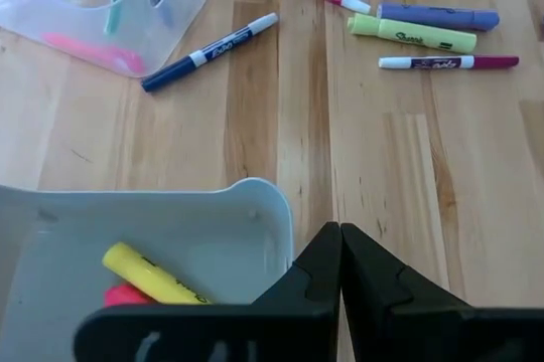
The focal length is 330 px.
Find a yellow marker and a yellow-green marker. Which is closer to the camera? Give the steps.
Yellow marker: at (123, 260), depth ~ 21.2 cm
Yellow-green marker: at (451, 40), depth ~ 30.3 cm
Comparison: 21.2 < 30.3
Closer: yellow marker
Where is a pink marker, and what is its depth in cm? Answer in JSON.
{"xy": [467, 61], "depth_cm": 30.4}
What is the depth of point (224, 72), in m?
0.286
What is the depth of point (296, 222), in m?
0.251
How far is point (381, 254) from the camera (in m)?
0.081
